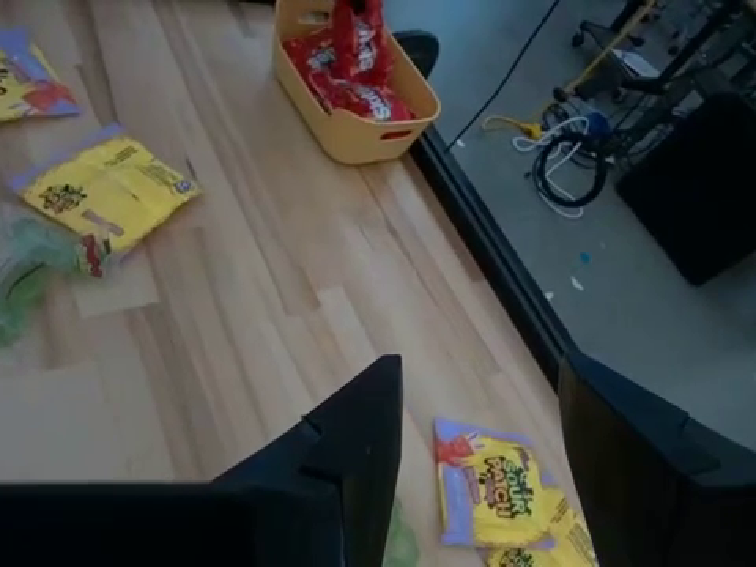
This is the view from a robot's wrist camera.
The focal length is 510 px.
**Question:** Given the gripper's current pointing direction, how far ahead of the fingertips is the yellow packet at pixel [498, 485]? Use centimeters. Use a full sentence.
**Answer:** Projected onto the approach axis, the distance from the fingertips to the yellow packet at pixel [498, 485] comes to 17.0 cm.

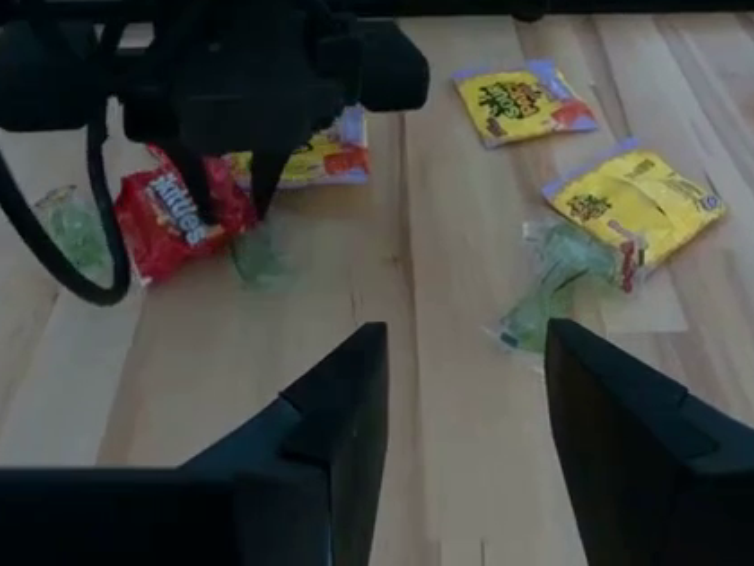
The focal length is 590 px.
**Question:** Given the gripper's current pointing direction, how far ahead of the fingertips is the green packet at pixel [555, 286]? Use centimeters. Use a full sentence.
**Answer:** Projected onto the approach axis, the distance from the fingertips to the green packet at pixel [555, 286] comes to 16.3 cm.

